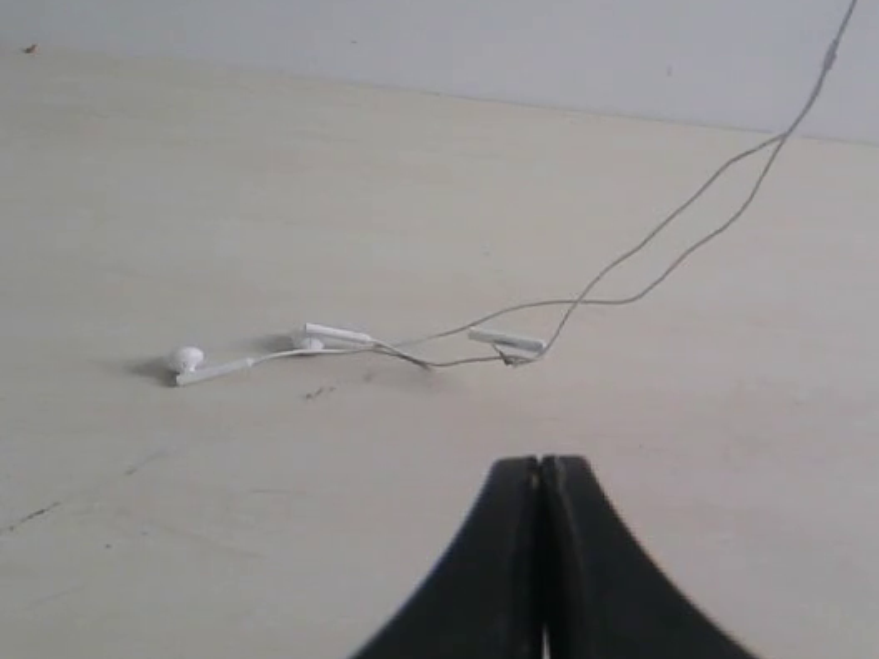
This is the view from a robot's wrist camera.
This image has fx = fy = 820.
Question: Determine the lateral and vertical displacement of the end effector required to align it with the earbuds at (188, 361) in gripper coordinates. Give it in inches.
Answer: It's 6.3 inches to the left and 3.5 inches down.

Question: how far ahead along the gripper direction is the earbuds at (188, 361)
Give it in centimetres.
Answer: Roughly 24.7 centimetres.

